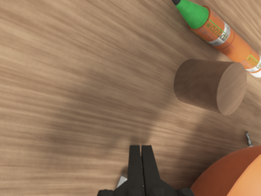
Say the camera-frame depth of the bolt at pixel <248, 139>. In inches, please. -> roughly 9.4 in
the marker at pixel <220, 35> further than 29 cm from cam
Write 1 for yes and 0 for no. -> 0
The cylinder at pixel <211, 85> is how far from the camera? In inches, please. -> roughly 4.9 in
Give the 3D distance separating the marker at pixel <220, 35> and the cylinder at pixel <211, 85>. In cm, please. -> roughly 4.4 cm
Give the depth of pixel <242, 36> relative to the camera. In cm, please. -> roughly 19.1 cm
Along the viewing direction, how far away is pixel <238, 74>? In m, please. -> roughly 0.131 m
